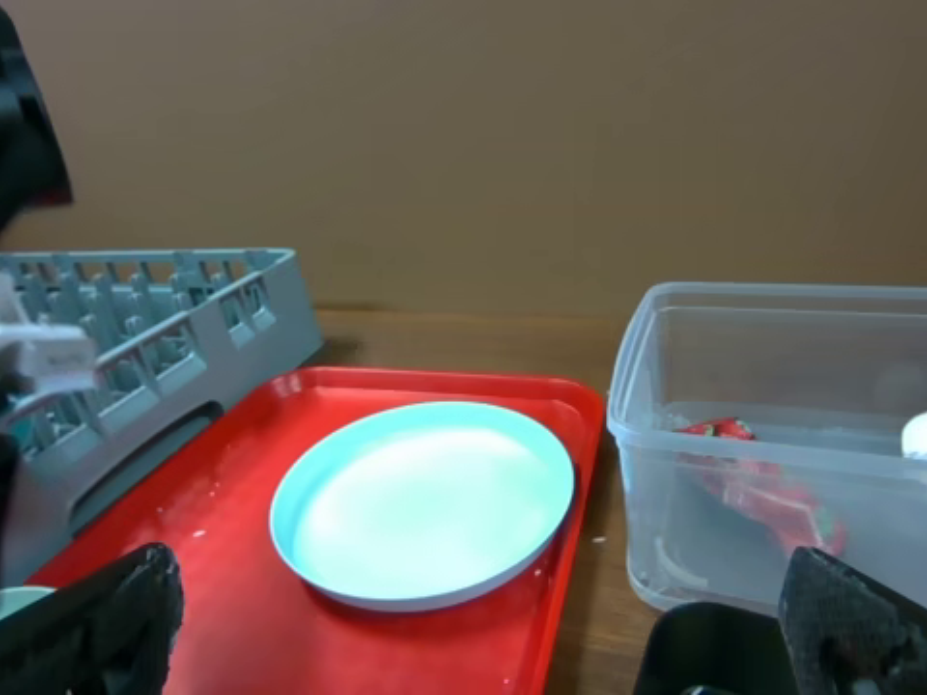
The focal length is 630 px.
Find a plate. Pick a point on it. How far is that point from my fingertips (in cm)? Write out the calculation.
Where the fingertips would meet: at (479, 575), depth ≈ 9.5 cm
Plate: at (420, 502), depth ≈ 39.5 cm
Forward = object depth − fingertip depth = 39.5 − 9.5 = 30.0 cm
Right of the fingertips ≈ -3.8 cm
Down from the fingertips ≈ 6.4 cm
Straight-line distance = √(forward² + right² + down²) = √(30.0² + (-3.8)² + 6.4²) = 30.9 cm
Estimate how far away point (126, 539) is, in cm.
39.4
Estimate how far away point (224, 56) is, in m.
0.644
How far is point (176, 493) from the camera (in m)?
0.434
